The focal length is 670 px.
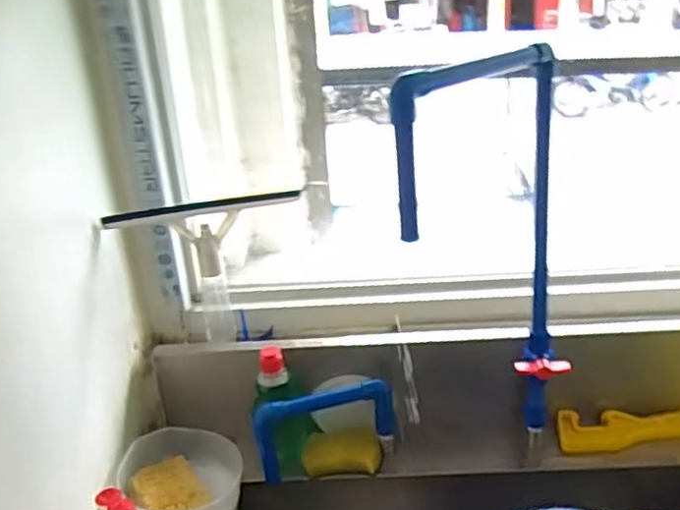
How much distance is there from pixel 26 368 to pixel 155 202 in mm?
335

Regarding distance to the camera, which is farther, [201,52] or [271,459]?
[201,52]

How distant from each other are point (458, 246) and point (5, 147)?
29.22 inches

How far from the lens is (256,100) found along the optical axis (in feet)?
3.91

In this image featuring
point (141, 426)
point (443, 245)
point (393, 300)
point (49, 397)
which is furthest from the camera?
point (443, 245)

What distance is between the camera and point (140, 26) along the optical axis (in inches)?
32.72

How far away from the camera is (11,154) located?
0.64m

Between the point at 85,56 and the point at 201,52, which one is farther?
the point at 201,52

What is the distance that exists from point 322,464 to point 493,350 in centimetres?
29.0

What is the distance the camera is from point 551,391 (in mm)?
915

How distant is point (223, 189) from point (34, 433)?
618 mm

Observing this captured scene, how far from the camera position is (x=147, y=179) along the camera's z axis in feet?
2.93

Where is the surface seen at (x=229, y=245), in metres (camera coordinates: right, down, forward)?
(-0.196, -0.017, 1.221)

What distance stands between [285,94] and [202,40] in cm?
19.6

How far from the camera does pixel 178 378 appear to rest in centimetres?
91.0

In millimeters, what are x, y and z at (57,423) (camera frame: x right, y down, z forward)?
(-277, 166, 685)

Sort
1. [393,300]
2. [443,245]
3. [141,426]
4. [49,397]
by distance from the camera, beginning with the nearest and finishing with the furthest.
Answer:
[49,397] < [141,426] < [393,300] < [443,245]

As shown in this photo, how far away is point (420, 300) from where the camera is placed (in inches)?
39.62

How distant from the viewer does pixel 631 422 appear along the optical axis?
879 millimetres

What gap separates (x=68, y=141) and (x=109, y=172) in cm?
10.9

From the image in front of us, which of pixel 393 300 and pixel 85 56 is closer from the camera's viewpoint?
pixel 85 56

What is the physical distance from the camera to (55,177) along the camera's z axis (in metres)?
0.73

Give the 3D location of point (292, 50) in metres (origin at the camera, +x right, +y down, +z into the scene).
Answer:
(-0.086, -0.372, 1.238)
